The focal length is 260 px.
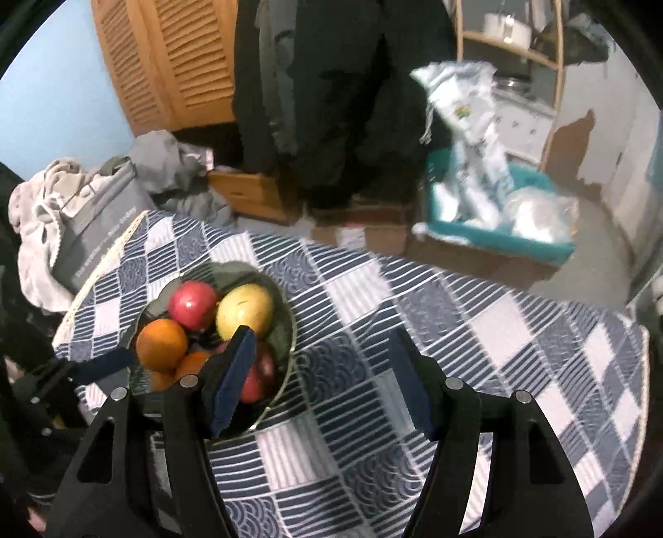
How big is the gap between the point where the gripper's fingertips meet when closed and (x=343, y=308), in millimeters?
172

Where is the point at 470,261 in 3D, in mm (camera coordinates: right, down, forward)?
(299, -13, 447)

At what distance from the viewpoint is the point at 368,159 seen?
22.08 inches

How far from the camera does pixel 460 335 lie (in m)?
0.27

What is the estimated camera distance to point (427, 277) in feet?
1.00

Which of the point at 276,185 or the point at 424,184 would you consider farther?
the point at 276,185

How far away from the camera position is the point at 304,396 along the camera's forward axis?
0.797ft

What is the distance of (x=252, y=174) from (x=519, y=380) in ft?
2.88

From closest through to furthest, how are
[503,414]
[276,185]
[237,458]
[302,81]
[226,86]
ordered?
[503,414]
[237,458]
[302,81]
[226,86]
[276,185]

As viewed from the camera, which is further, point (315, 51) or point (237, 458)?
point (315, 51)

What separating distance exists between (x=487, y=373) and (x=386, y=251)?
0.49m

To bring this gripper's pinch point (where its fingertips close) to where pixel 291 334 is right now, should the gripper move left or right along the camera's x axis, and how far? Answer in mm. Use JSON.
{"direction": "left", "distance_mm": 31}

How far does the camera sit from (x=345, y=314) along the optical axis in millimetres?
293

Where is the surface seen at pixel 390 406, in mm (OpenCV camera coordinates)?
(72, 142, 226)

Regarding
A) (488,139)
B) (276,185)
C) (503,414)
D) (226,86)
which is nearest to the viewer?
(503,414)

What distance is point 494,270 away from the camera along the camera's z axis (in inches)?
17.32

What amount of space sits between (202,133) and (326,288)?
2.847 feet

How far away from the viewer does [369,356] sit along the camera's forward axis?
24.7cm

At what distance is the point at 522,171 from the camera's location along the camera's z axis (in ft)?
1.56

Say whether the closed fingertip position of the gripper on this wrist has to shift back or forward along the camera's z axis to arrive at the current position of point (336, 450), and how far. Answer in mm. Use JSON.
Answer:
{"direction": "forward", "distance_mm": 67}

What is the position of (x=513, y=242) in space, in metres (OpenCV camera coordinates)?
(0.357, -0.047, 0.373)

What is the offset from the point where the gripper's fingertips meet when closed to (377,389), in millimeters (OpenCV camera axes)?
(56, 85, 102)

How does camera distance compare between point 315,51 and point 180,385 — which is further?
point 315,51

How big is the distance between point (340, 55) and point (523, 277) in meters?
0.57

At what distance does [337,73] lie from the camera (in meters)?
0.35

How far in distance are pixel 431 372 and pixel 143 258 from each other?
51.8 cm

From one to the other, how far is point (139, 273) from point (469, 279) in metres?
0.55
